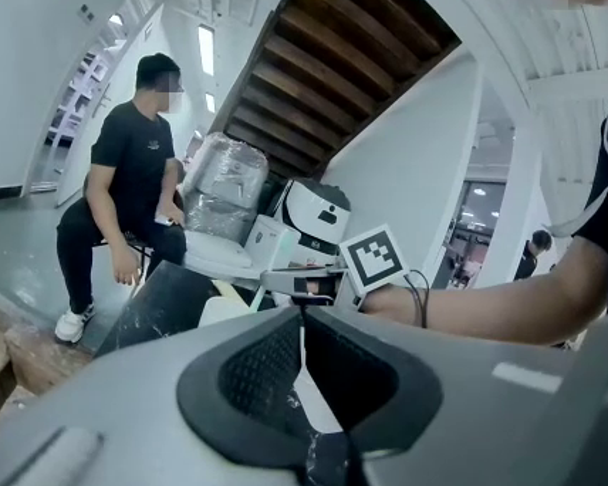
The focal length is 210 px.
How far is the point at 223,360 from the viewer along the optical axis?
74 mm

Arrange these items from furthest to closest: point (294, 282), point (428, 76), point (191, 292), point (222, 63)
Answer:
point (222, 63) > point (428, 76) > point (191, 292) > point (294, 282)

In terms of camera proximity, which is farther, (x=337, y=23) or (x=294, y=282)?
(x=337, y=23)

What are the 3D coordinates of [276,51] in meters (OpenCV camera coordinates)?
(-0.237, -1.549, 1.325)

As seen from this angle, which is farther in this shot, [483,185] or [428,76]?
[483,185]

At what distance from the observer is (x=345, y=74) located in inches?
59.98

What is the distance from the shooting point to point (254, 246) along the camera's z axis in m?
1.375

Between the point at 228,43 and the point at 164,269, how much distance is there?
3.090 metres

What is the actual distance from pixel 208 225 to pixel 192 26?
269.8cm

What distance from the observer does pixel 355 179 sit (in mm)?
2058

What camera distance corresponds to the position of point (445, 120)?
123.6cm

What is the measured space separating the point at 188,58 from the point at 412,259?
4.349 meters

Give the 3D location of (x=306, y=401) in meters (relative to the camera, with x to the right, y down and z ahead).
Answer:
(0.003, 0.246, 0.302)

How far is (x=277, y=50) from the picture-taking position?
1.323 meters

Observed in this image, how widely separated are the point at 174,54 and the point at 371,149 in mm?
3194

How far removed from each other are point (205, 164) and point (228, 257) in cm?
71.3

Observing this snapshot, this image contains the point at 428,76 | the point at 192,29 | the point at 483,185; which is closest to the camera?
the point at 428,76

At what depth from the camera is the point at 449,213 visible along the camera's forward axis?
1159 mm

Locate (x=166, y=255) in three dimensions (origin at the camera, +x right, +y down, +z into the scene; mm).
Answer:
(-582, 67, 836)

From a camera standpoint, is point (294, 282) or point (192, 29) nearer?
point (294, 282)

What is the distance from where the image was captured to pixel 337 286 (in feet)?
0.919

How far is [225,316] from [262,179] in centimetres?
141.8

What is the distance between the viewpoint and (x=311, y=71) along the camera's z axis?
1.457 meters
